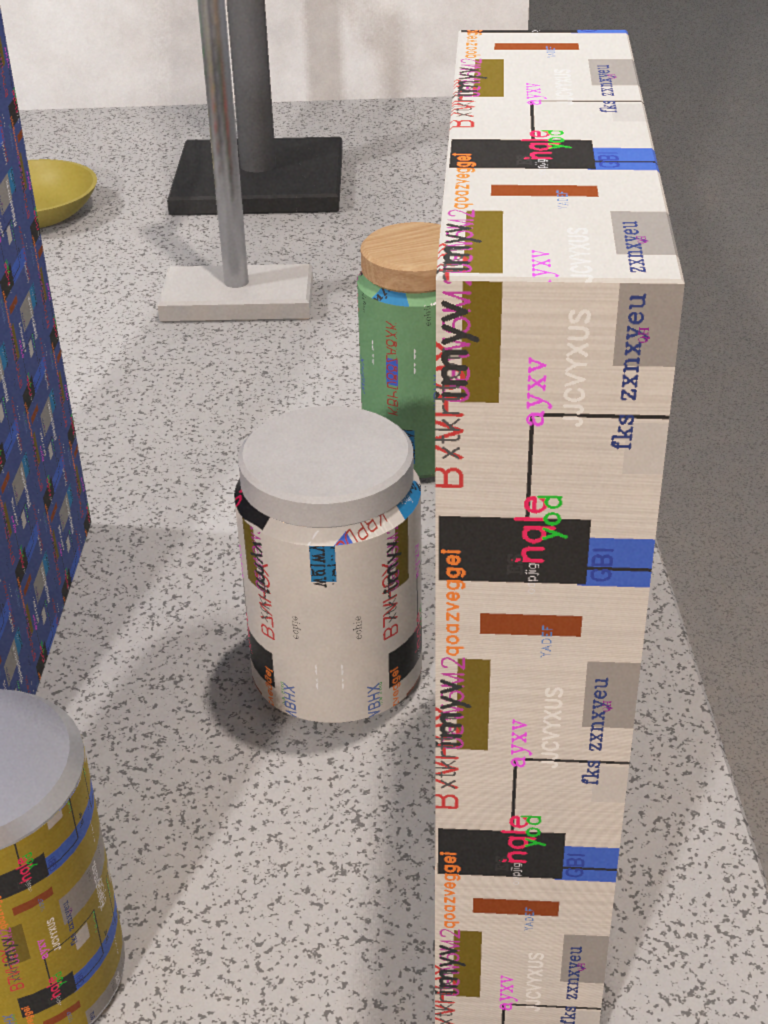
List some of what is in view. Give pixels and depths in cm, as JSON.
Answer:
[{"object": "jar", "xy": [331, 562], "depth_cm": 54.9}]

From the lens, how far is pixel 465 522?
1.152 feet

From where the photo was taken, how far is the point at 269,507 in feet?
1.791

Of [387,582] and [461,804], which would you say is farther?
[387,582]

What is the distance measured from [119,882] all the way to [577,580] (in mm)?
267

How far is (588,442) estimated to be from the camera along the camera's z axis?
33.5cm

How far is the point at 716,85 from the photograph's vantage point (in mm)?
3530

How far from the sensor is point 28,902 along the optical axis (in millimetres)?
435

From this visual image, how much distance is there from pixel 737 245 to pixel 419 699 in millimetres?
2341

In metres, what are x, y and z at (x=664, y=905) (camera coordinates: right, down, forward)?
(0.105, 0.148, 0.525)

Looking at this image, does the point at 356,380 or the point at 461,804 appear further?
the point at 356,380

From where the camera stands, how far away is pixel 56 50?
121.3 centimetres

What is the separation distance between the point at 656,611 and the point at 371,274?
216 mm

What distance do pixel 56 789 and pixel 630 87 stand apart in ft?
0.897

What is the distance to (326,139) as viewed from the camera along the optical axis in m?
1.129

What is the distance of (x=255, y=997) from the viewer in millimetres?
496

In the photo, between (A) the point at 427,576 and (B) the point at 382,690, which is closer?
(B) the point at 382,690

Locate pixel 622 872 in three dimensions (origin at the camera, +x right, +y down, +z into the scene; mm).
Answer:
(92, 139, 538)
